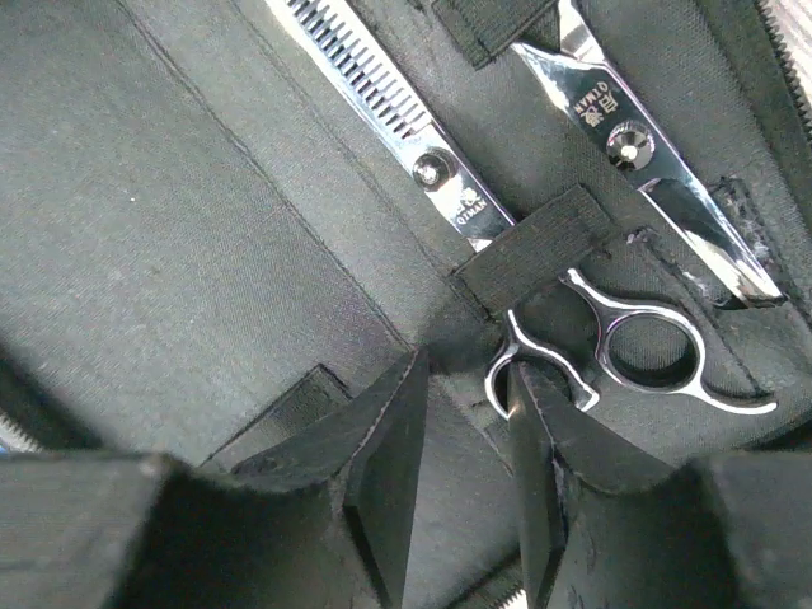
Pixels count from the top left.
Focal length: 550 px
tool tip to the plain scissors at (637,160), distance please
Approx. 7.0 centimetres.
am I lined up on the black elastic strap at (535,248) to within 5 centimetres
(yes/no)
Yes.
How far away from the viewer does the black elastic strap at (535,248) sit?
Approx. 13.1 centimetres.
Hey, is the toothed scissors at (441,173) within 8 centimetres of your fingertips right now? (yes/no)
Yes.
